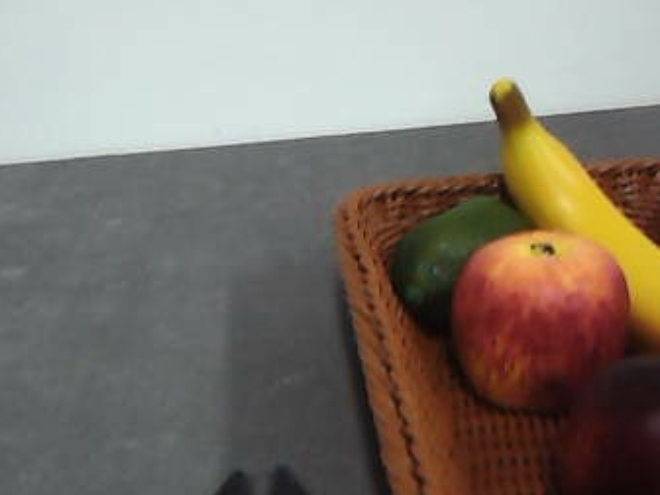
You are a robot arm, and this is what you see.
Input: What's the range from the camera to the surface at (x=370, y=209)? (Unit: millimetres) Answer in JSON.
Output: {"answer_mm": 461}
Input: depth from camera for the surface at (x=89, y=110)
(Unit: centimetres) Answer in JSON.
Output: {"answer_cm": 71.3}
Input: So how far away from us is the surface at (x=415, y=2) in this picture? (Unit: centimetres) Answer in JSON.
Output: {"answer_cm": 71.1}
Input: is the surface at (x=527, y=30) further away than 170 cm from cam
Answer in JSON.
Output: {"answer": false}
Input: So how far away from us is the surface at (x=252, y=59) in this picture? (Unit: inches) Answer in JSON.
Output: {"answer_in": 28.1}
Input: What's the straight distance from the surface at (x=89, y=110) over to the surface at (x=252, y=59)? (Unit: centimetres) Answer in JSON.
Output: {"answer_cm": 13.8}
